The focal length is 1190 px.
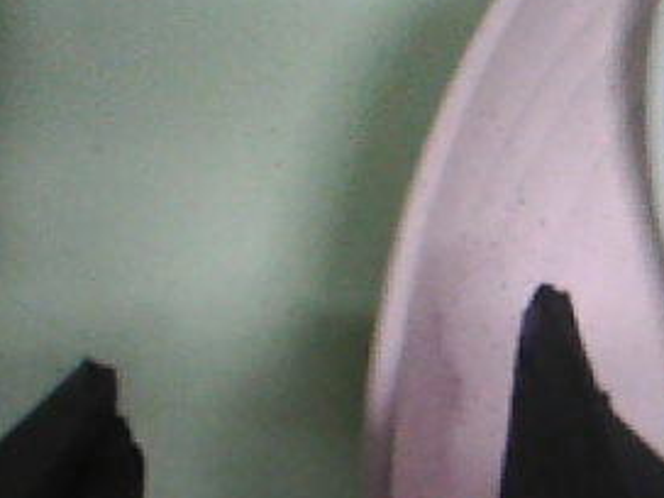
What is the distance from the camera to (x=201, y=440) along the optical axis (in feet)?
0.48

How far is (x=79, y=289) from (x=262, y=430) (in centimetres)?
2.8

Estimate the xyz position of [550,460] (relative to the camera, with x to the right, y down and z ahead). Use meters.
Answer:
(0.021, 0.020, 0.114)

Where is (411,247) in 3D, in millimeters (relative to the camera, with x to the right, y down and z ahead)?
(10, 0, 147)

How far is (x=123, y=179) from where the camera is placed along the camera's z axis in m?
0.15

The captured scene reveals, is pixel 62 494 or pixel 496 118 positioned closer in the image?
pixel 62 494

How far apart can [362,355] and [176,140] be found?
0.119 feet

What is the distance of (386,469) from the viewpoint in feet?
0.45

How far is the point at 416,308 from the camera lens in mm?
150

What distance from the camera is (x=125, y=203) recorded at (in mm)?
147

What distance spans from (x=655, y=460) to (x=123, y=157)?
0.08 meters

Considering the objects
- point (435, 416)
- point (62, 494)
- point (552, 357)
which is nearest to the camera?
point (62, 494)

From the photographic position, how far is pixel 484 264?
0.16 metres

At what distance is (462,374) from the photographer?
159mm

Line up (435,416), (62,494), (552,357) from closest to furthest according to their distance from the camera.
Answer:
(62,494) < (552,357) < (435,416)

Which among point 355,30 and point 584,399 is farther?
point 355,30

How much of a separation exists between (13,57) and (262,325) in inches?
1.76

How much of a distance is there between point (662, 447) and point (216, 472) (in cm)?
6.6

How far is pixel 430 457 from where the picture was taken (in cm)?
15.3

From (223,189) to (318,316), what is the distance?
20 mm

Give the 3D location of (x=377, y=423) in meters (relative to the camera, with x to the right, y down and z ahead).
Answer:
(0.005, 0.020, 0.137)

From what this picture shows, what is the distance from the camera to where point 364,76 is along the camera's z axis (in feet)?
0.53
